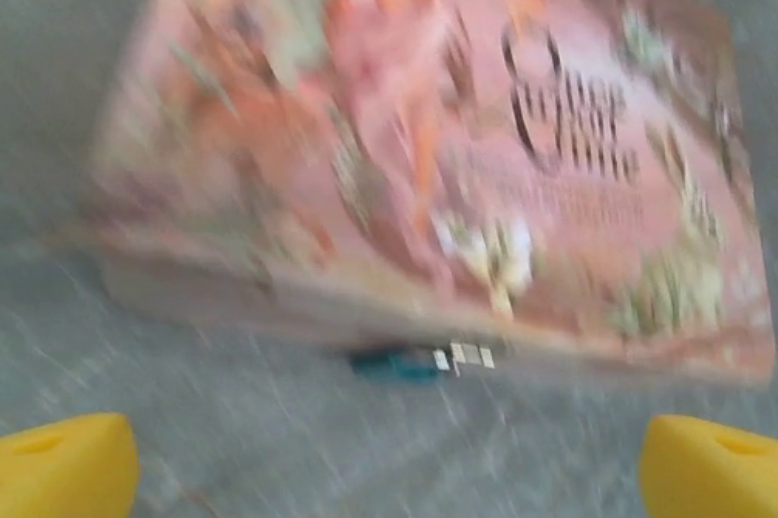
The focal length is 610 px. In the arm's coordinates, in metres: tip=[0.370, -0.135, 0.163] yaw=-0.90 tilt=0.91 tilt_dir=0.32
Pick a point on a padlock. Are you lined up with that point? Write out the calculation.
Padlock: at (395, 367)
Spot straight below the gripper: (226, 456)
Gap right in the picture: about 0.057 m
Gap up in the picture: about 0.031 m
Picture right, in the arm's axes = (cos(yaw), sin(yaw)) = (cos(-0.90), sin(-0.90)) = (0.622, -0.783)
Picture up, in the arm's axes = (-sin(yaw), cos(yaw)) = (0.783, 0.622)
Move = gap right * picture right + gap up * picture up = 0.057 * (0.622, -0.783) + 0.031 * (0.783, 0.622) = (0.060, -0.025) m
Target = tip + move = (0.370, -0.135) + (0.060, -0.025) = (0.430, -0.160) m
Distance to move = sqrt(0.060^2 + (-0.025)^2) = 0.065 m
Lined up (within 0.02 m)? 0.065 >= 0.02, so no
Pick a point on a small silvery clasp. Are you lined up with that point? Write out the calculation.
Small silvery clasp: at (464, 354)
Spot straight below the gripper: (226, 456)
Gap right in the picture: about 0.064 m
Gap up in the picture: about 0.029 m
Picture right, in the arm's axes = (cos(yaw), sin(yaw)) = (cos(-0.90), sin(-0.90)) = (0.622, -0.783)
Picture up, in the arm's axes = (-sin(yaw), cos(yaw)) = (0.783, 0.622)
Move = gap right * picture right + gap up * picture up = 0.064 * (0.622, -0.783) + 0.029 * (0.783, 0.622) = (0.063, -0.032) m
Target = tip + move = (0.370, -0.135) + (0.063, -0.032) = (0.433, -0.167) m
Distance to move = sqrt(0.063^2 + (-0.032)^2) = 0.071 m
Lined up (within 0.02 m)? 0.071 >= 0.02, so no
